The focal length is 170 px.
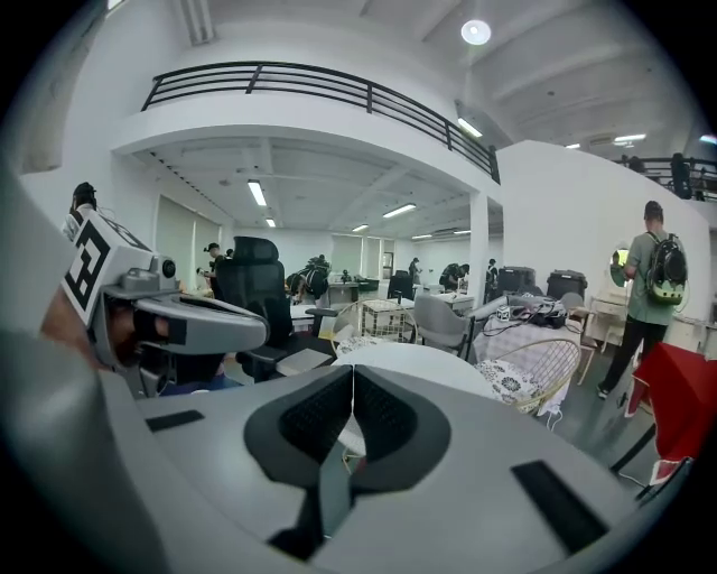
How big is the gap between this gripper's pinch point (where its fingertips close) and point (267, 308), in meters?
1.095

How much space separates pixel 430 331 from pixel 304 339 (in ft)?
3.093

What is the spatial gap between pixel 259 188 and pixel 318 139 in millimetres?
1611

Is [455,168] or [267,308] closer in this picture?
[267,308]

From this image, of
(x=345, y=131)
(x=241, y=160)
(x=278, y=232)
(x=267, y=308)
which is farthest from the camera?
(x=278, y=232)

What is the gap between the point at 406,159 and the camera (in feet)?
6.118

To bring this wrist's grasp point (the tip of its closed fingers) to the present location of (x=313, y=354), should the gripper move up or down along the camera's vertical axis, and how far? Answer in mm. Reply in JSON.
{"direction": "down", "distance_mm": 338}

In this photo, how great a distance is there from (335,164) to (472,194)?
8.212ft

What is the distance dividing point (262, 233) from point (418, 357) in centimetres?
591.1

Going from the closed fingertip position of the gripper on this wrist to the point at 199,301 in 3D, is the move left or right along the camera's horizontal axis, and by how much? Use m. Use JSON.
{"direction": "left", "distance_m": 0.143}

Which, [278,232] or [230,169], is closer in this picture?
[230,169]

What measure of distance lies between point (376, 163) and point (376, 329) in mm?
2512

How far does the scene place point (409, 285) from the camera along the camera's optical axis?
12.028ft

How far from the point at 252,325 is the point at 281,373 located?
2.640 feet

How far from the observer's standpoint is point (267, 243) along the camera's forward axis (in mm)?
1073

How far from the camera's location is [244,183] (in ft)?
9.276

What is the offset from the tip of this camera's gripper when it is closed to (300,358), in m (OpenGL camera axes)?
(-0.292, -0.335, -0.729)

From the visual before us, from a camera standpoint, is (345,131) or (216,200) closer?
(345,131)

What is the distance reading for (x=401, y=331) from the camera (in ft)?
7.629

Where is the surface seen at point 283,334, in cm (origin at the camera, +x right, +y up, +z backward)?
(-52.6, -35.8, -114.1)

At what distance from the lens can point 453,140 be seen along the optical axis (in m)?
2.285

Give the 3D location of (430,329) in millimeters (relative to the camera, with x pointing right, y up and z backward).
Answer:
(560, -338, -1218)

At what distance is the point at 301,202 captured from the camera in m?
4.108

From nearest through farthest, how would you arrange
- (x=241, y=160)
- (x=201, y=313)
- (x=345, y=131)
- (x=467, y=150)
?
1. (x=201, y=313)
2. (x=345, y=131)
3. (x=241, y=160)
4. (x=467, y=150)

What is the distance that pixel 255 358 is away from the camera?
0.605 m

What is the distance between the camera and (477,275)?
263.1cm

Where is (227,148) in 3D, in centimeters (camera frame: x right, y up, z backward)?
(-184.3, 194.3, -167.7)
